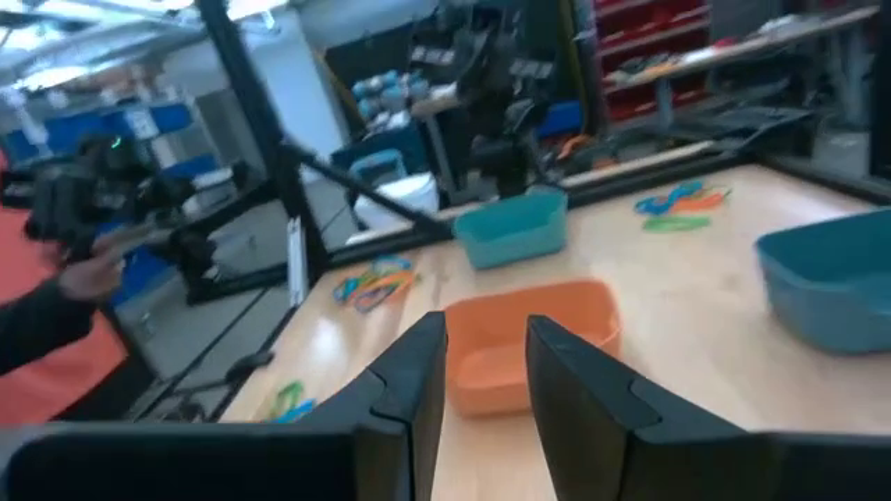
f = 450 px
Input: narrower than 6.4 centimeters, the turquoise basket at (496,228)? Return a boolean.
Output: False
